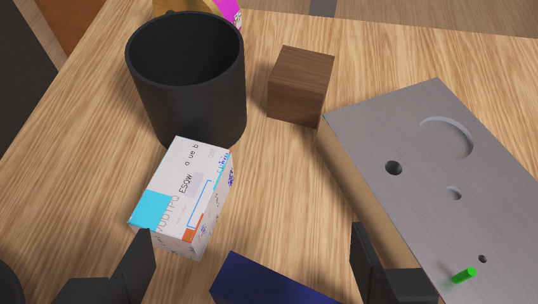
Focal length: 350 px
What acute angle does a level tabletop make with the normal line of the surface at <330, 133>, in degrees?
1 degree
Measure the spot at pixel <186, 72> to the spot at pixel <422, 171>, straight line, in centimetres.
22.1 cm
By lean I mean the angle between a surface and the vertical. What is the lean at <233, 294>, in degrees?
90 degrees
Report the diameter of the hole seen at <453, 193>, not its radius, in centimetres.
1.1 cm
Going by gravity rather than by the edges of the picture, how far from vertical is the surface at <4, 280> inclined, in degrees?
34 degrees
